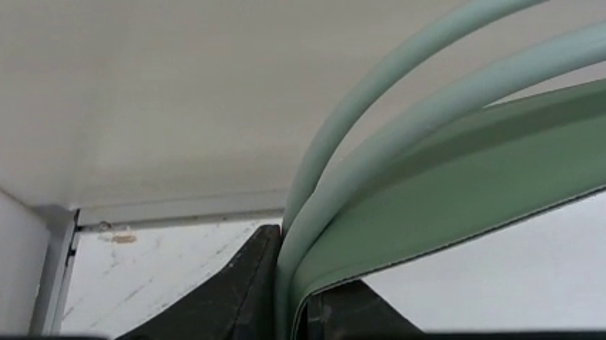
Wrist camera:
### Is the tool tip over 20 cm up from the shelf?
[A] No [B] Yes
[B] Yes

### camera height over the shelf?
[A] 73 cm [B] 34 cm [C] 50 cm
[C] 50 cm

